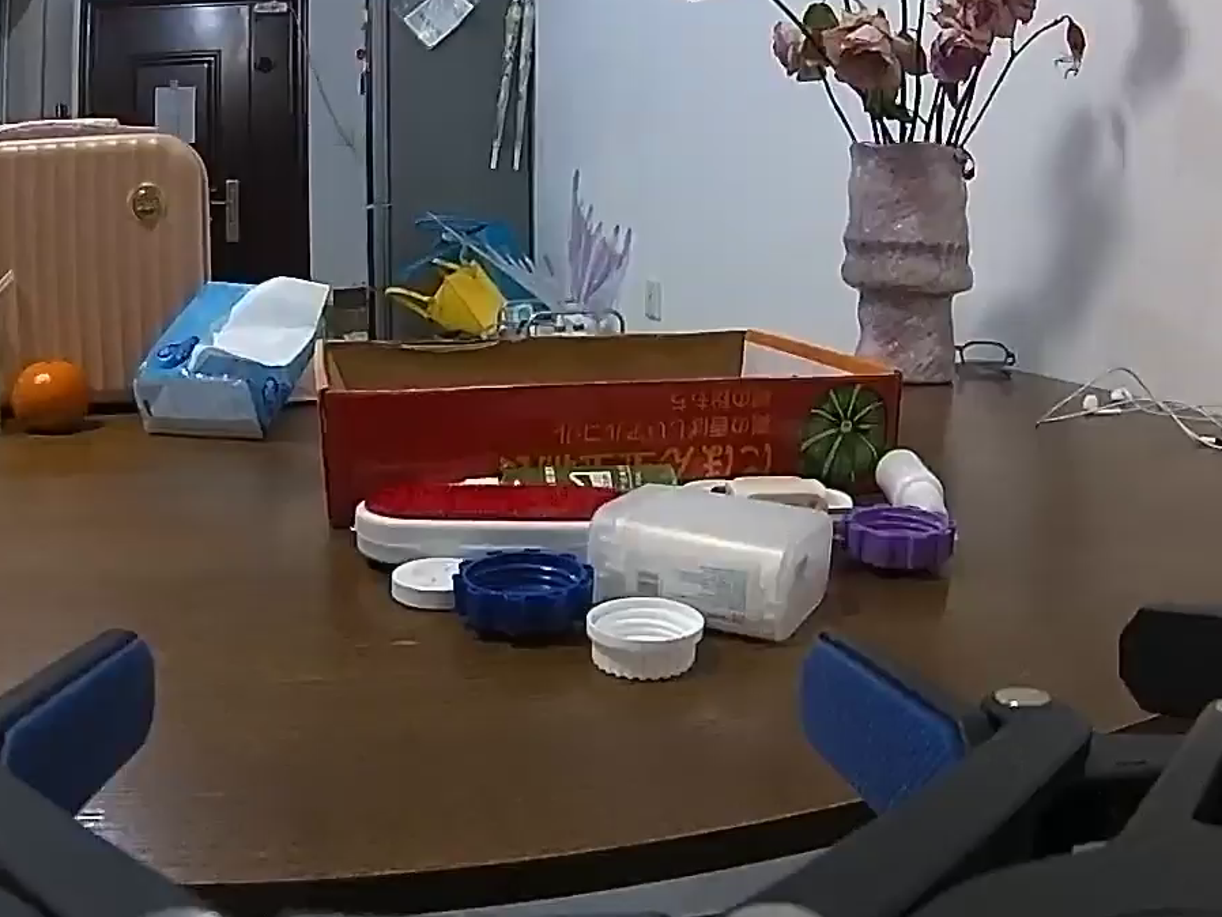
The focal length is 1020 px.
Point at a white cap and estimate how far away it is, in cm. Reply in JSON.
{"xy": [644, 638], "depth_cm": 33.3}
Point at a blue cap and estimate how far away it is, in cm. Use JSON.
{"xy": [521, 591], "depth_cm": 38.8}
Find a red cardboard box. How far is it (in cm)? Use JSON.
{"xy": [610, 421], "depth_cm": 52.0}
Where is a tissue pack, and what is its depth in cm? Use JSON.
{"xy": [229, 359], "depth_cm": 70.0}
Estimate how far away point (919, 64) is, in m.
0.875
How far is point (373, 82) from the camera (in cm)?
334.3
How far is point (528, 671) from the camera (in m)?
0.345
